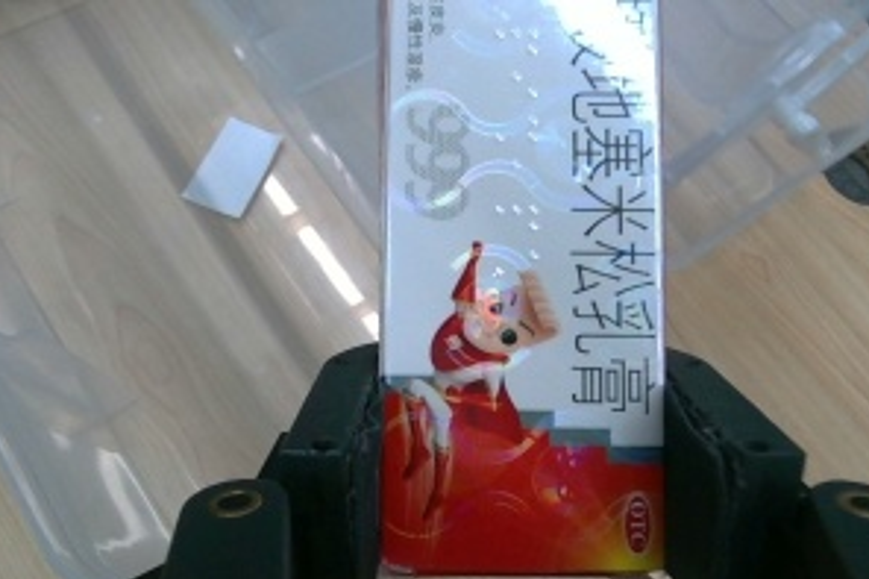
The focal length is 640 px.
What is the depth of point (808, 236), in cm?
34.8
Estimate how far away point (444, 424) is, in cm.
9.1
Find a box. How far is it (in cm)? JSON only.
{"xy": [521, 213], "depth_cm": 9.4}
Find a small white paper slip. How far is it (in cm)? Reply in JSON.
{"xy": [224, 183], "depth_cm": 31.8}
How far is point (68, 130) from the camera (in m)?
0.32
